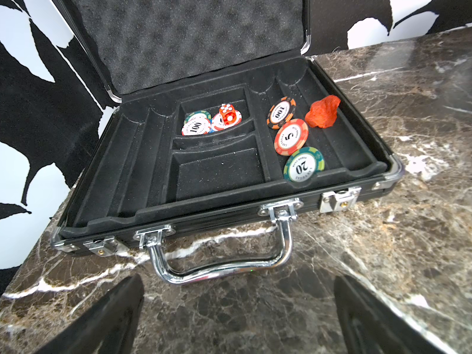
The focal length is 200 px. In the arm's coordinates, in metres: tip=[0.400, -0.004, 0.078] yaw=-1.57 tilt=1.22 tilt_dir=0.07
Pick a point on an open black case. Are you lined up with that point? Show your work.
Open black case: pixel (234, 171)
Where the gripper would land if it went straight down: (254, 310)
Error right in the image ≈ -0.011 m
Error up in the image ≈ 0.115 m
Image right, in the arm's axes = (cos(yaw), sin(yaw)) = (cos(-1.57), sin(-1.57)) = (0.001, -1.000)
Image up, in the arm's axes = (-sin(yaw), cos(yaw)) = (1.000, 0.001)
Move = error right · image right + error up · image up = -0.011 · (0.001, -1.000) + 0.115 · (1.000, 0.001) = (0.115, 0.011) m
Goal = tip + move = (0.400, -0.004) + (0.115, 0.011) = (0.515, 0.007) m
Length of the move = √(0.115² + 0.011²) = 0.116 m
Lined up (within 0.02 m)? 0.116 ≥ 0.02, so no
